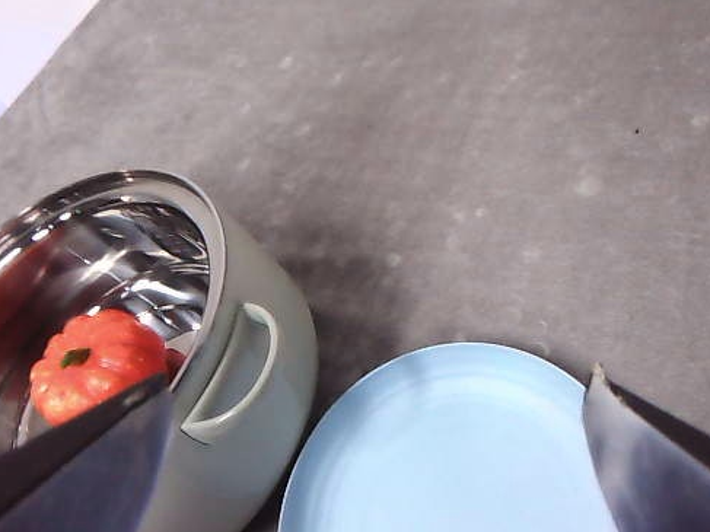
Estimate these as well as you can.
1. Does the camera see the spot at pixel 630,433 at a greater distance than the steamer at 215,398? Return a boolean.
False
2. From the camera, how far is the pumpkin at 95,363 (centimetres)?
39.6 centimetres.
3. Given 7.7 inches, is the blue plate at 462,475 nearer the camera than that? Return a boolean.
False
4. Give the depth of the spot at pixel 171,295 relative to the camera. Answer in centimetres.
50.0 centimetres.
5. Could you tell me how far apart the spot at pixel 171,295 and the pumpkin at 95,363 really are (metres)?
0.111 metres.
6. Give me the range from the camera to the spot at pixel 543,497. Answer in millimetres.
352 millimetres.
